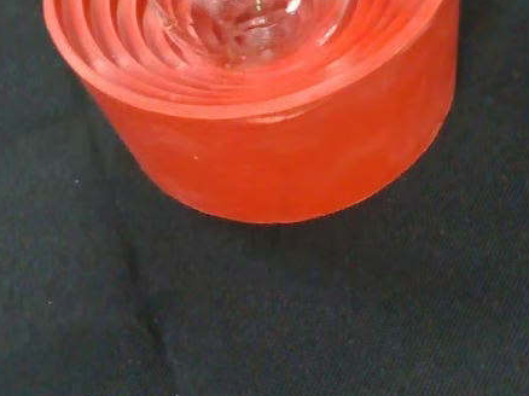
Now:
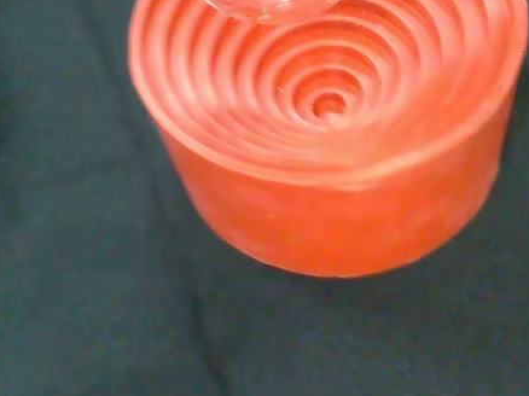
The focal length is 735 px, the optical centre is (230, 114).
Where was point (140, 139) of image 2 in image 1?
[80, 93]
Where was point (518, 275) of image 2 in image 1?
[472, 212]
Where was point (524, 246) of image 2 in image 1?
[479, 181]
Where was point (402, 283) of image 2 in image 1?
[349, 226]
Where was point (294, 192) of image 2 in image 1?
[207, 126]
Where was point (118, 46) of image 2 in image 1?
hidden
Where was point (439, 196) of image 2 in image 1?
[373, 126]
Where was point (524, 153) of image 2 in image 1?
[481, 84]
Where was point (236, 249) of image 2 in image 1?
[176, 200]
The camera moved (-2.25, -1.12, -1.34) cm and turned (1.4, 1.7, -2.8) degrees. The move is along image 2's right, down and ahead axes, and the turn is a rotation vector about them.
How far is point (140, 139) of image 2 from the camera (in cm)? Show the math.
Same point in image 1: (80, 93)
Lens distortion: small
Without the rotation = (80, 93) rotated by (-1.4, -1.7, 2.8) degrees = (58, 103)
Disparity in x = 58 - 140 = -82 px
Pixels from centre = 58 - 230 = -172 px
Depth = (focal length * move right - pixels from centre * move ahead) / disparity = (735 * (-2.25) - (-172) * (-1.34)) / (-82) = (-1653.75 - 230.48) / (-82) = -1884.23 / (-82) = 23.0 cm
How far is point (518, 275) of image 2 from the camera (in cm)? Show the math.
Same point in image 1: (472, 212)
Lens distortion: small
Without the rotation = (472, 212) rotated by (-1.4, -1.7, 2.8) degrees = (443, 240)
Disparity in x = 443 - 518 = -75 px
Pixels from centre = 443 - 230 = 213 px
Depth = (focal length * move right - pixels from centre * move ahead) / disparity = (735 * (-2.25) - 213 * (-1.34)) / (-75) = (-1653.75 - (-285.42)) / (-75) = -1368.33 / (-75) = 18.2 cm
